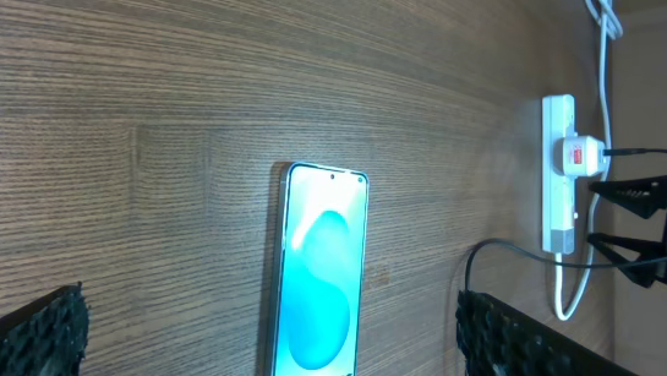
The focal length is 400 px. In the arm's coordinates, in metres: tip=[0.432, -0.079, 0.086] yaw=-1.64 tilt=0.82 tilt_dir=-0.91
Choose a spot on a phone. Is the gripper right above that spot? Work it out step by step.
Phone: at (323, 203)
Where the gripper would land: (133, 254)
Gap right in the image ≈ 0.110 m
Gap up in the image ≈ 0.022 m
Image right, in the arm's axes = (cos(yaw), sin(yaw)) = (cos(-1.64), sin(-1.64)) = (-0.069, -0.998)
Image up, in the arm's axes = (-sin(yaw), cos(yaw)) = (0.998, -0.069)
Move = gap right · image right + gap up · image up = 0.110 · (-0.069, -0.998) + 0.022 · (0.998, -0.069) = (0.014, -0.111) m
Target = tip + move = (0.432, -0.079) + (0.014, -0.111) = (0.446, -0.190) m
Length of the move = √(0.014² + (-0.111)²) = 0.112 m
Lined up (within 0.02 m)? 0.112 ≥ 0.02, so no
